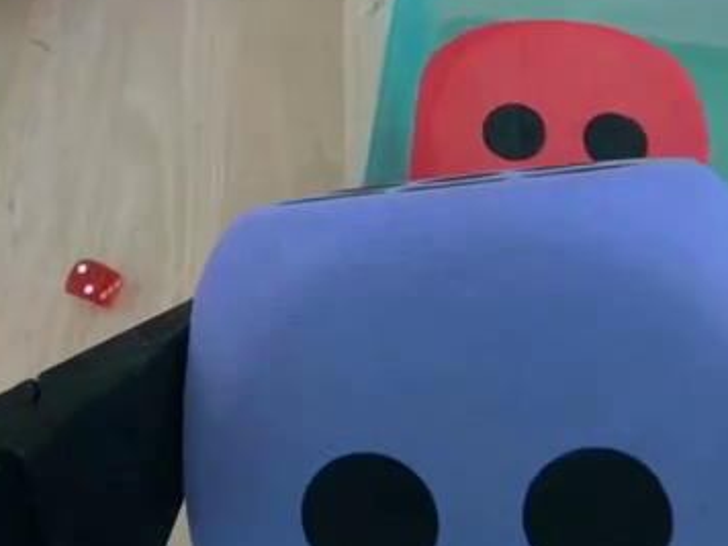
Hauling the purple die at 493,358 over to the tiny red die at 93,281, which side of the purple die at 493,358 is the trailing side, right or left?
Answer: Right
If the purple die at 493,358 drifted to the left in the image and the tiny red die at 93,281 didn't move, would the two get closer horizontally?
Answer: Yes
